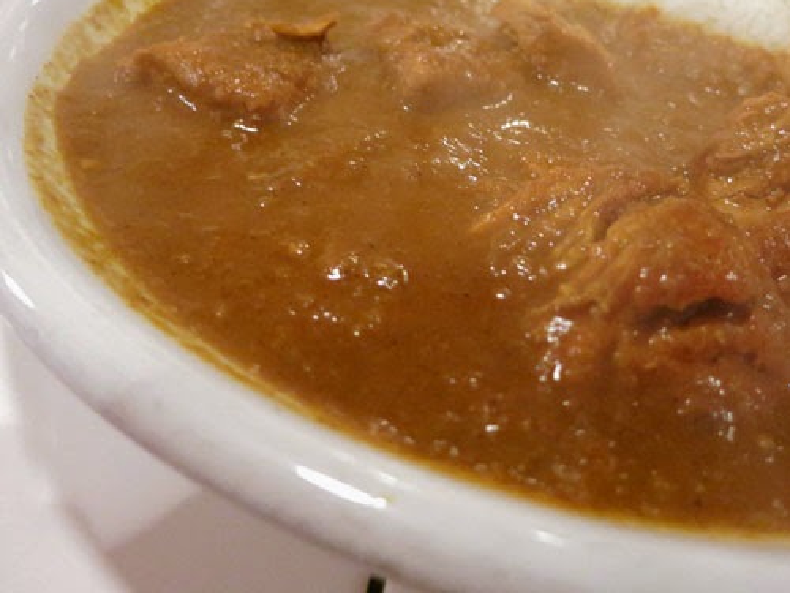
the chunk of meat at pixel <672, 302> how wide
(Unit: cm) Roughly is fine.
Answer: 4 centimetres.
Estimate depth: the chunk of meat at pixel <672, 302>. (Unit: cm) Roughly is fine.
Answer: 21 centimetres.
